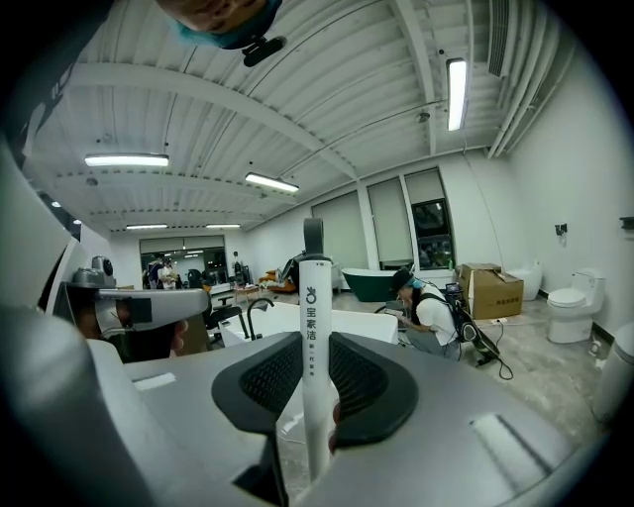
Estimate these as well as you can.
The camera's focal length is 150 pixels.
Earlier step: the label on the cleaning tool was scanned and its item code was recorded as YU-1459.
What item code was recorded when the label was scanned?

The recorded item code was YU-1459.

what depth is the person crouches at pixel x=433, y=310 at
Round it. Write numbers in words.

Eighty-eight centimetres.

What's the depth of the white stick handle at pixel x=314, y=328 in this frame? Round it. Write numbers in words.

Ten centimetres.

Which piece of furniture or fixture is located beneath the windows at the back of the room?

A dark green bathtub is beneath the windows.

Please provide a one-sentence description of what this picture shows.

A fisheye view shows a grey gripper with a white handle bearing Chinese characters in front of it, in a white-walled room containing bathroom fixtures, a cardboard box and several people.

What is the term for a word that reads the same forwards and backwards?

Such a word is called a palindrome.

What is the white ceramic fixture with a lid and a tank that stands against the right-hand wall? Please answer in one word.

Toilet

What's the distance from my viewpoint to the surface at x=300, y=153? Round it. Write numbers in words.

Two hundred twenty-eight centimetres.

